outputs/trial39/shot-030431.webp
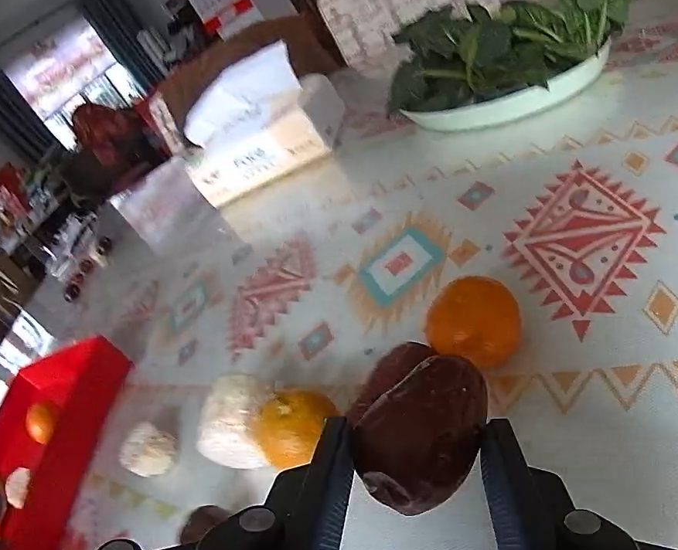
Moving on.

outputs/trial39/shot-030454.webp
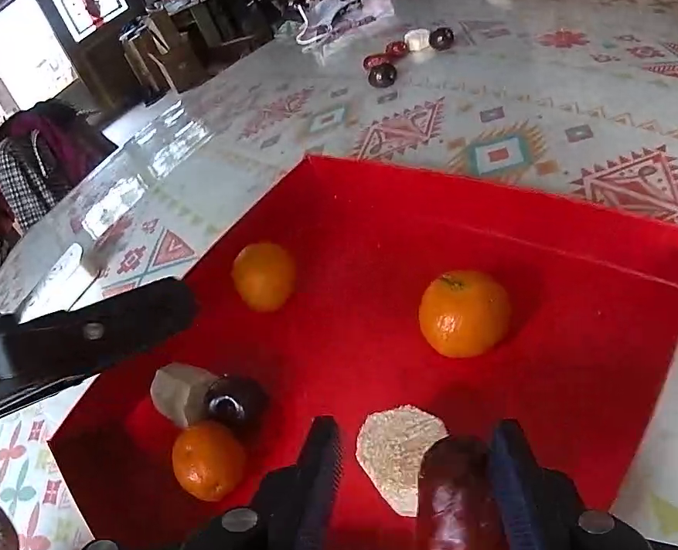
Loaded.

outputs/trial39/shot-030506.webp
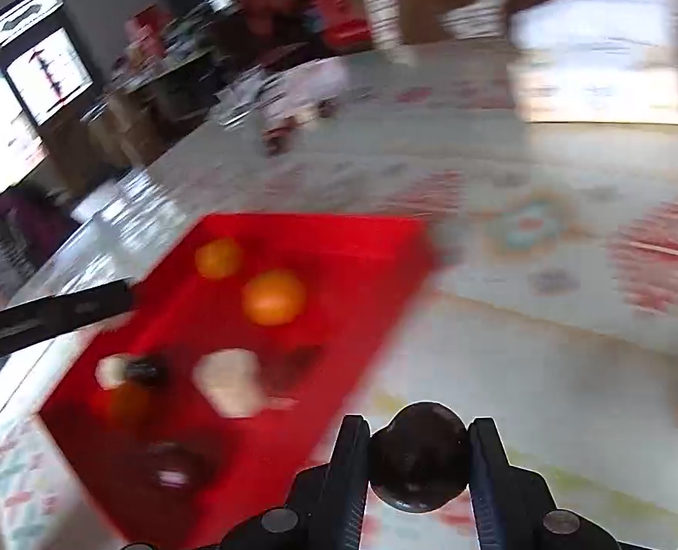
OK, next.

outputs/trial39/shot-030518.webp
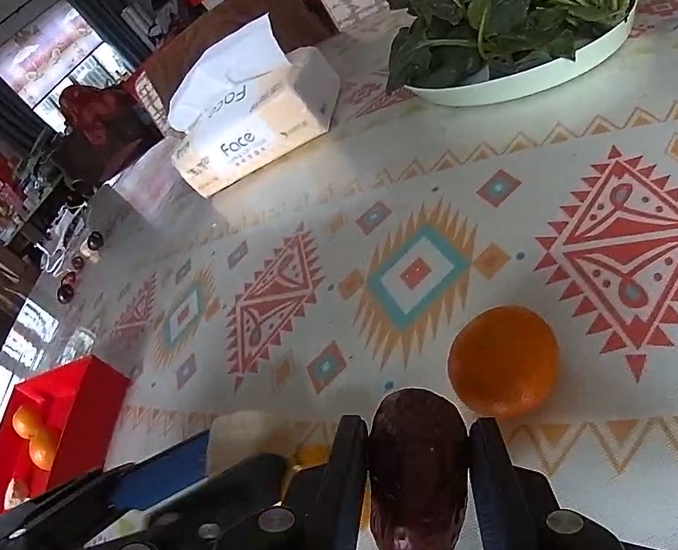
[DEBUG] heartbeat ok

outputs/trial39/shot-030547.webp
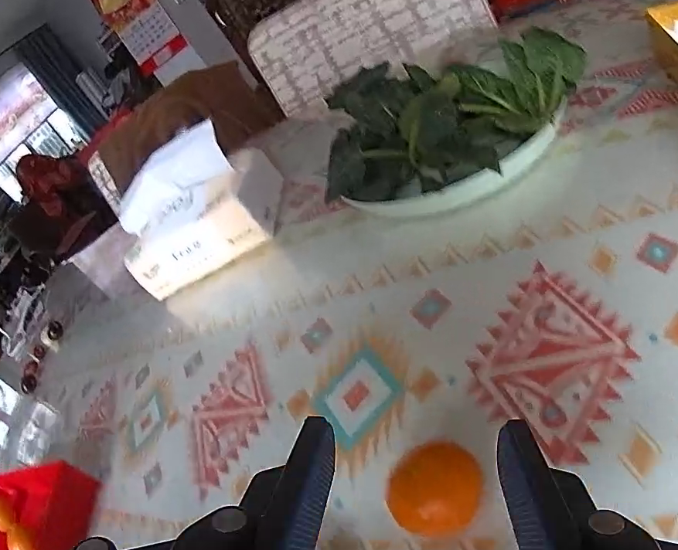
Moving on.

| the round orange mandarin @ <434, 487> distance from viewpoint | 0.14 meters |
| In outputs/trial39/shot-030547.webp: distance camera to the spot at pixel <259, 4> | 3.27 meters |
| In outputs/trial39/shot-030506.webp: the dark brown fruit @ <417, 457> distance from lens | 0.11 meters |
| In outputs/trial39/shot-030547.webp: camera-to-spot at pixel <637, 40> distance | 0.30 meters |
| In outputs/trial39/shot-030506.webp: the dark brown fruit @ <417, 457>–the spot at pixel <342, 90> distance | 0.66 meters |
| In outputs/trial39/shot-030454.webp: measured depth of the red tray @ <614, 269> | 0.19 meters |
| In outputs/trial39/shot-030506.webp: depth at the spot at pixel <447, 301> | 0.26 meters |
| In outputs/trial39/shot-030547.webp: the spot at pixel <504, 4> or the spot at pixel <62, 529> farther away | The spot at pixel <504, 4> |
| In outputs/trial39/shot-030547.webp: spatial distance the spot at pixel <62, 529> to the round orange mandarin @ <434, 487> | 0.28 meters |
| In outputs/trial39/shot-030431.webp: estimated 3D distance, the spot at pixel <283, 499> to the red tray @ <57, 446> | 0.27 meters |
